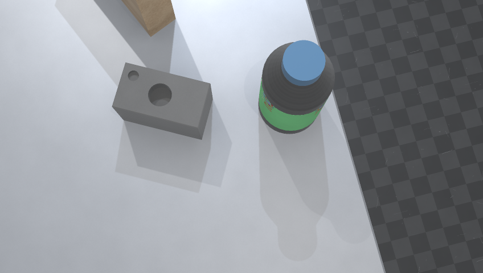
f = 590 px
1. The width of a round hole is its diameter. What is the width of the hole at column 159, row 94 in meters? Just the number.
0.020
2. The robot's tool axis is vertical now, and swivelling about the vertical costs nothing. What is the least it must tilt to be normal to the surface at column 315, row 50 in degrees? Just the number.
0
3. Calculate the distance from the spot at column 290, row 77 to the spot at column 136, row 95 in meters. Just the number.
0.140
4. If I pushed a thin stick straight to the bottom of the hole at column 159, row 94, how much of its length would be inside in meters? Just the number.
0.012
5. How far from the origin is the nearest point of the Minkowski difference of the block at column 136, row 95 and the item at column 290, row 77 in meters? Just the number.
0.041
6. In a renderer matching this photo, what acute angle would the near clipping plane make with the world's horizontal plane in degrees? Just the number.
11
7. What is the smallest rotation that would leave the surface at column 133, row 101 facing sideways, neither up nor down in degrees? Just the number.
90
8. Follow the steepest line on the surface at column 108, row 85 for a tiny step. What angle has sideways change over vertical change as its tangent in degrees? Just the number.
90
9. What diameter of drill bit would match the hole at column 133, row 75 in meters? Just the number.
0.009
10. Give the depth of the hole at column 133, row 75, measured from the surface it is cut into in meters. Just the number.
0.004
